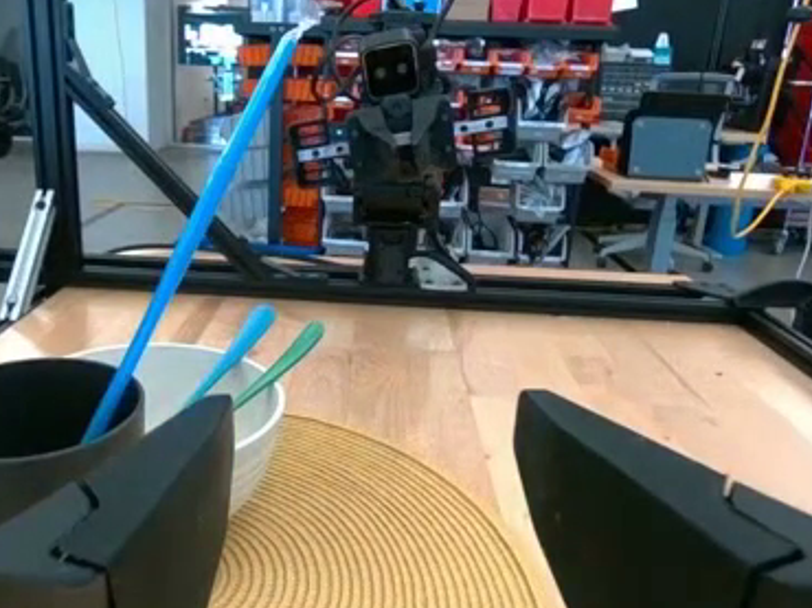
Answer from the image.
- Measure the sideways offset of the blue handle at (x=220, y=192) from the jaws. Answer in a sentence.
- The left/right displacement of the blue handle at (x=220, y=192) relative to the tool tip is 4.1 cm left.
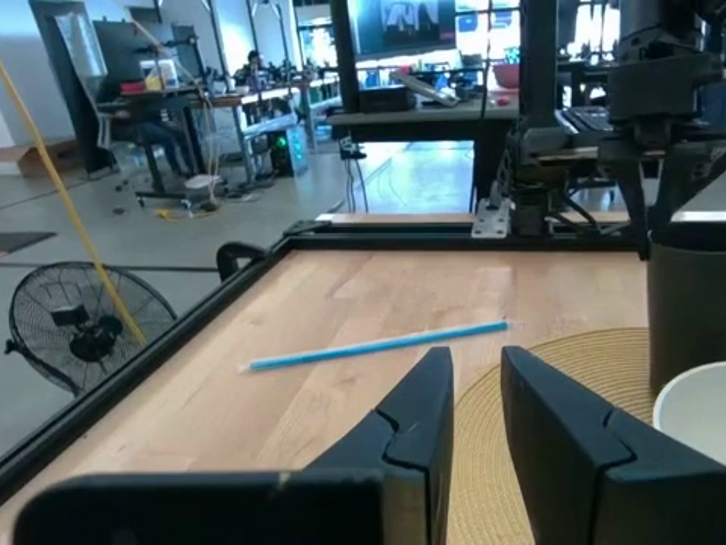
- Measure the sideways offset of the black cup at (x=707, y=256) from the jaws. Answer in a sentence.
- The left/right displacement of the black cup relative to the tool tip is 16.8 cm right.
